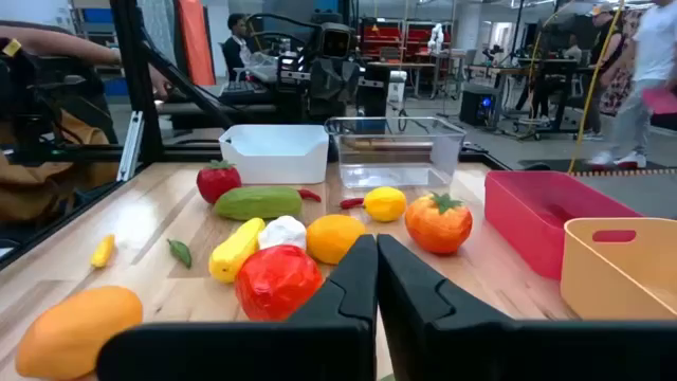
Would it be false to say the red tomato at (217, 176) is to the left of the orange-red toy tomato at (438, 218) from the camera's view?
No.
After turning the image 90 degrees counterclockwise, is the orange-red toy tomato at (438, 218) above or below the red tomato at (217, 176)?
Above.
